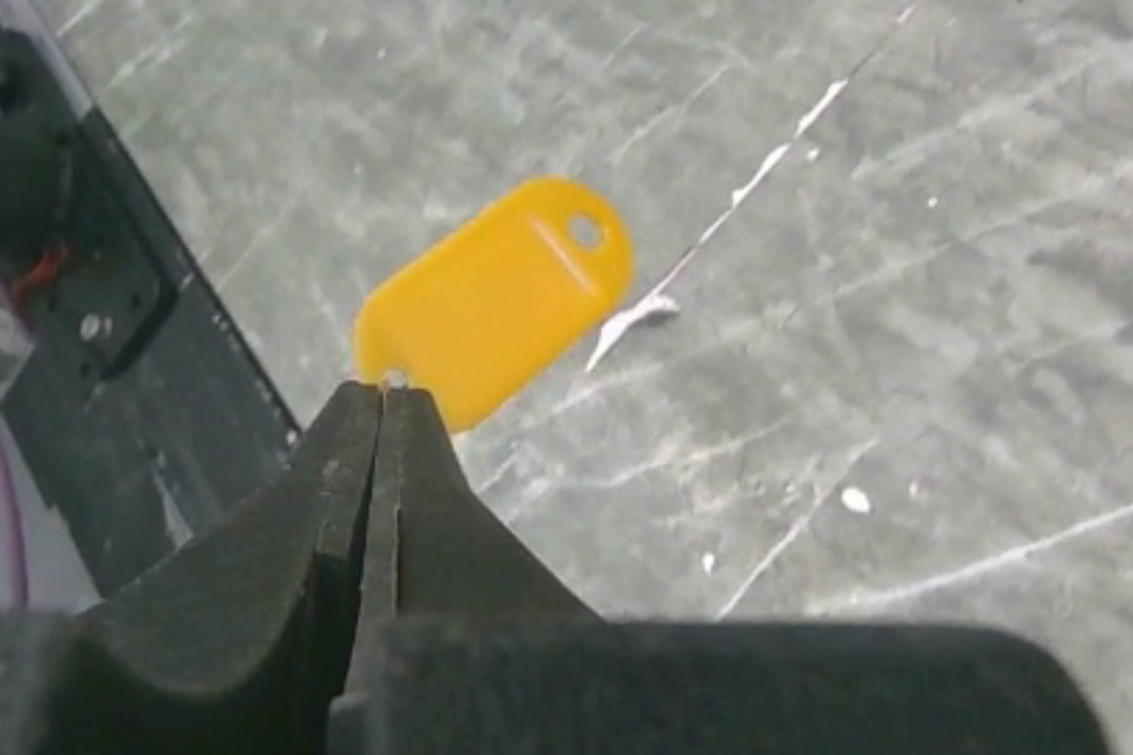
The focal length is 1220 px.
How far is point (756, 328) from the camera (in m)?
0.35
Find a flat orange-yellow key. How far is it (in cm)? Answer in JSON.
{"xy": [496, 297], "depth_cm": 16.0}
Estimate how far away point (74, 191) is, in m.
0.54
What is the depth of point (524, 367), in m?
0.16
